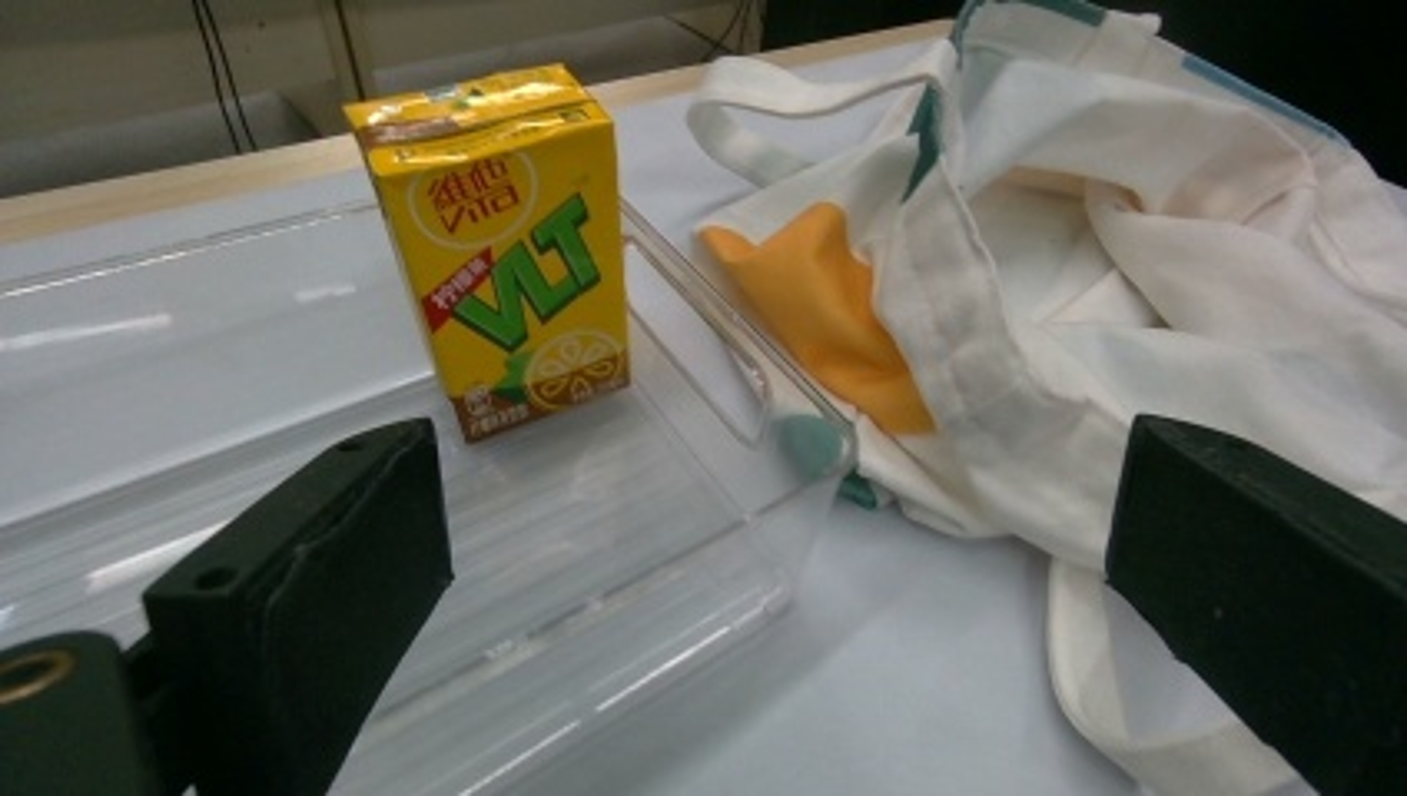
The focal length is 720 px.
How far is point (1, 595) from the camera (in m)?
0.209
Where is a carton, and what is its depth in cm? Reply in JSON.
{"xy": [502, 250], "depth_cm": 20.8}
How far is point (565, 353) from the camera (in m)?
0.249
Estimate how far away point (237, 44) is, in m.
1.336
